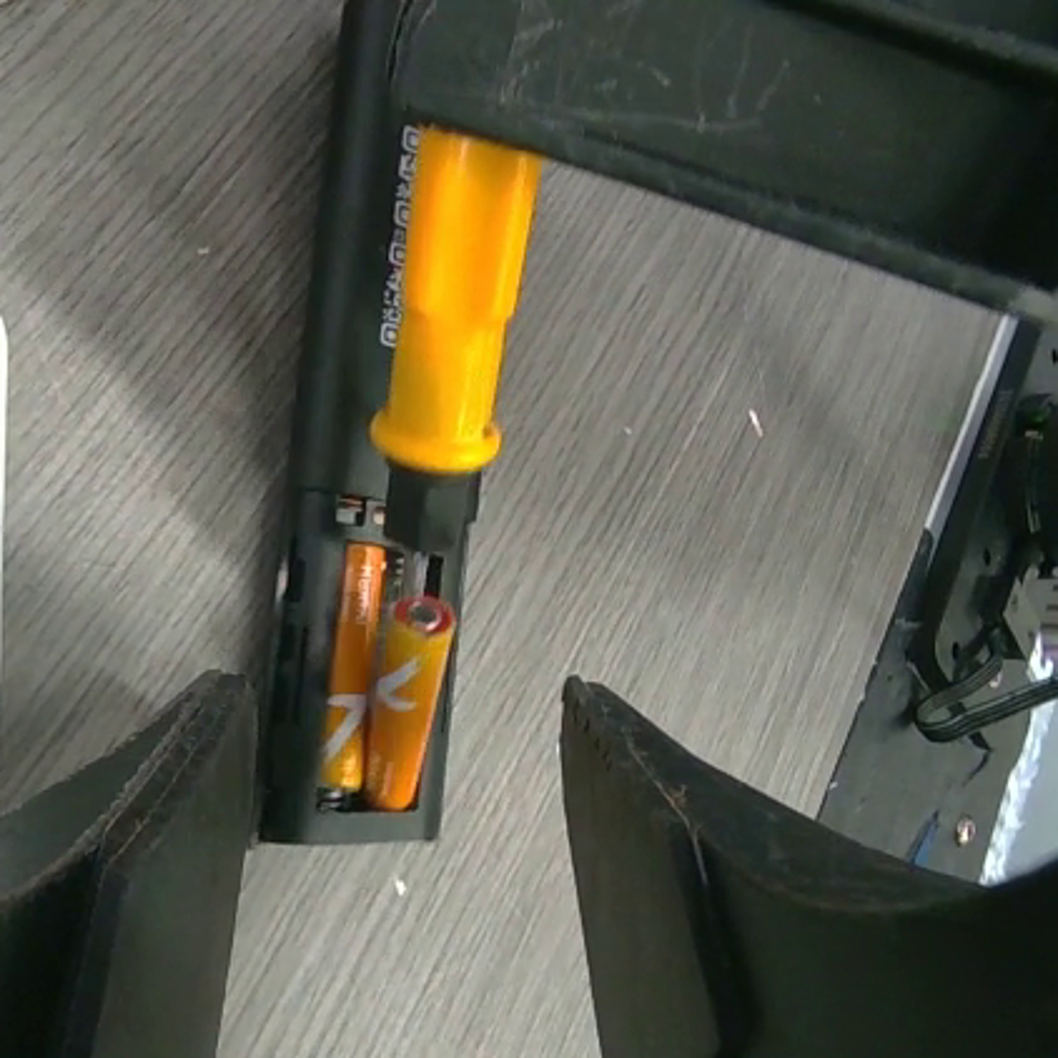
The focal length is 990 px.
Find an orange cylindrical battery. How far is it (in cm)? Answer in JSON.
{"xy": [417, 633], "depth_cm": 16.0}
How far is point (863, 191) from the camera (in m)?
0.113
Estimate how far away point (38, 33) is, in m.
0.148
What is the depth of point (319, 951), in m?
0.181
